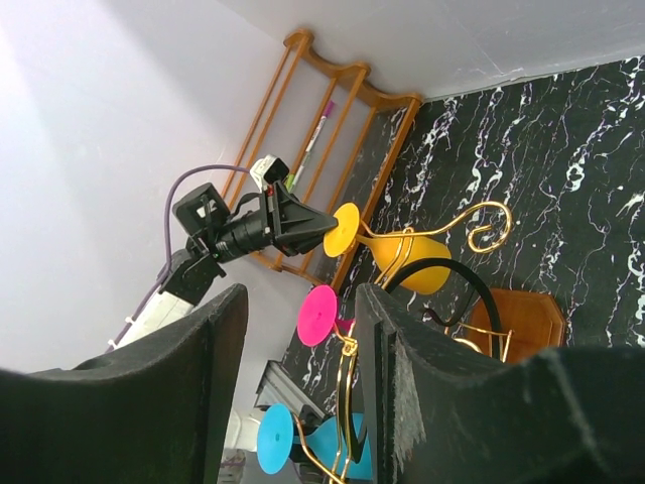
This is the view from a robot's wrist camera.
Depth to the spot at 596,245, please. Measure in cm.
50.7 centimetres
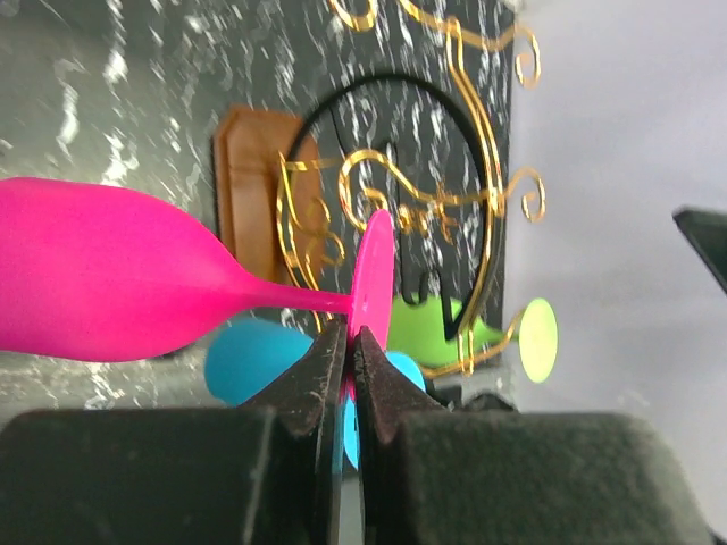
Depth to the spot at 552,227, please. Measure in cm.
85.8 centimetres
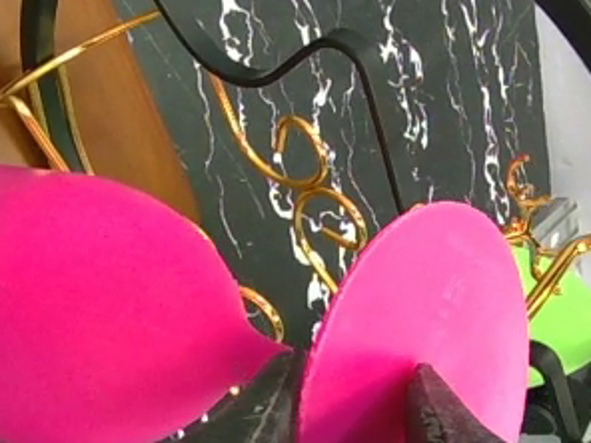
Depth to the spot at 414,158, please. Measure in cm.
60.8 centimetres
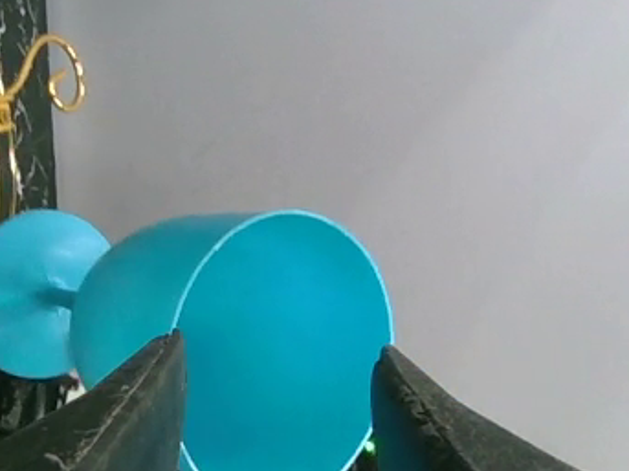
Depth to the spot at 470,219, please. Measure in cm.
85.0 centimetres
